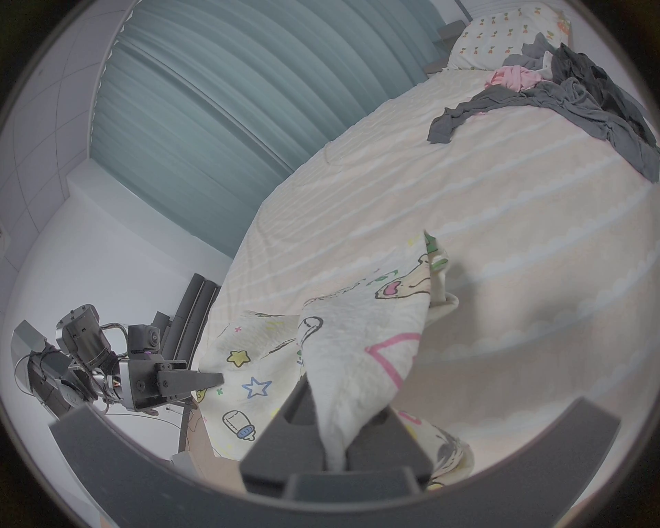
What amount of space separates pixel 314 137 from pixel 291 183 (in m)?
0.510

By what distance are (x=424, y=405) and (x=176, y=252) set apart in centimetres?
268.3

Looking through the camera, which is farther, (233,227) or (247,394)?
(233,227)

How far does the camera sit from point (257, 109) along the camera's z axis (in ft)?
3.376

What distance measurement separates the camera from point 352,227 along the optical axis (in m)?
0.367

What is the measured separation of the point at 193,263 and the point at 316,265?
2.385 meters

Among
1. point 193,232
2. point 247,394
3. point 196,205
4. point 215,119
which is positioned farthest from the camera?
point 193,232

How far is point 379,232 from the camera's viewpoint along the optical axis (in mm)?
304

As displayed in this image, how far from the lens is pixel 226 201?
1.705 meters

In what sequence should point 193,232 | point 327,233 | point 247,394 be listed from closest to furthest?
1. point 247,394
2. point 327,233
3. point 193,232

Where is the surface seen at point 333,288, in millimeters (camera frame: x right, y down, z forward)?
(6, 43, 312)

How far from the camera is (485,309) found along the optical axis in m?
0.142

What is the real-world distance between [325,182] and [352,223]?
34.7 cm

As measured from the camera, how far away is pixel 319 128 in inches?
45.77

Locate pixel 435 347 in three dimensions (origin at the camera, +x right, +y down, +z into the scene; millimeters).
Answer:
(111, 87, 161)

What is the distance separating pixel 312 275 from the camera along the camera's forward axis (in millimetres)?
378

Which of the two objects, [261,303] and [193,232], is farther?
[193,232]

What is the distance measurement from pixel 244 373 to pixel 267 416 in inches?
1.75

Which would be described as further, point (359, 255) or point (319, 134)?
point (319, 134)

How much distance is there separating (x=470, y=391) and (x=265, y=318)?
0.741 feet

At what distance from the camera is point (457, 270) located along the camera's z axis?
184mm

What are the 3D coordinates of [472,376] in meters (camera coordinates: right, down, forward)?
(0.133, 0.104, 0.121)

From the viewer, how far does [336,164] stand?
66.2cm
